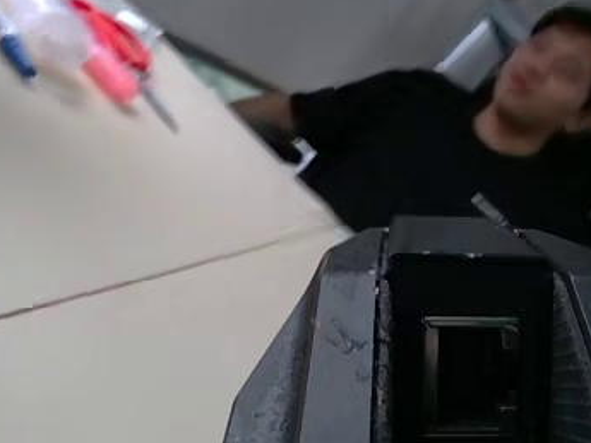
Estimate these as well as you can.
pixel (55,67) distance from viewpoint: 20.2 inches
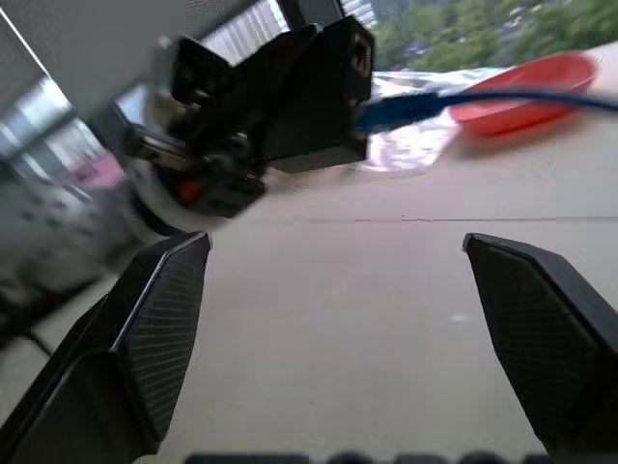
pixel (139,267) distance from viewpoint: 2.9 inches
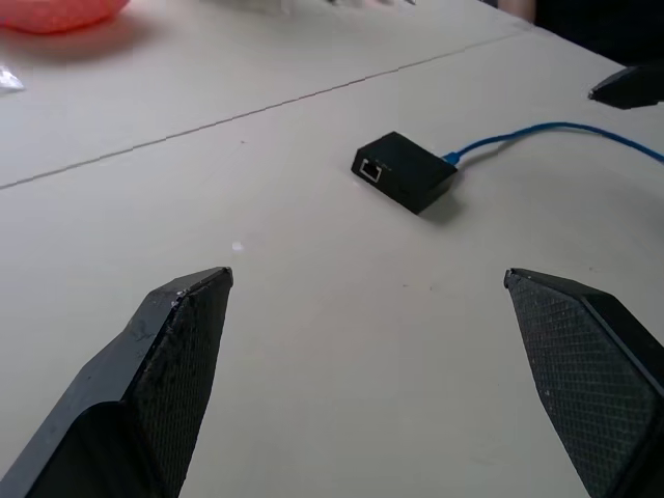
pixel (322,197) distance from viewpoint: 10.1 inches
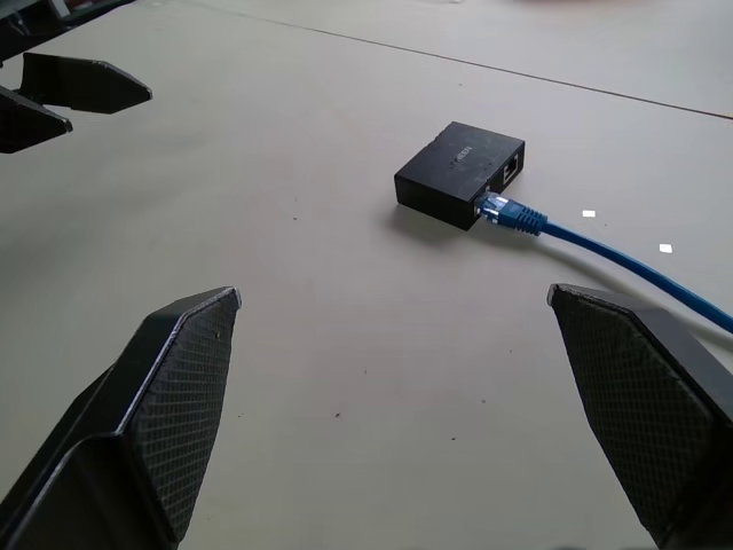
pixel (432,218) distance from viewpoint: 9.3 inches
